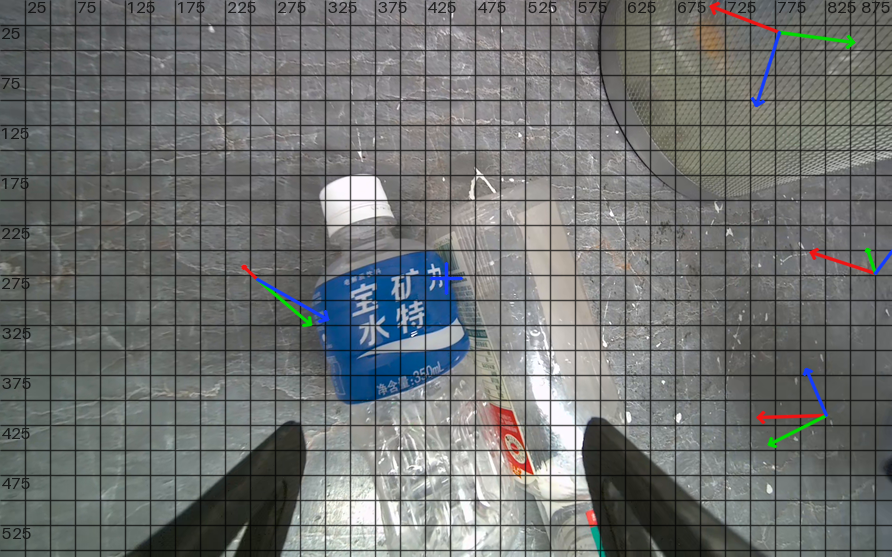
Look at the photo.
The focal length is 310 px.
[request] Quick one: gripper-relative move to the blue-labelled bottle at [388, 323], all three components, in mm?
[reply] Left 21 mm / up 16 mm / forward 35 mm.
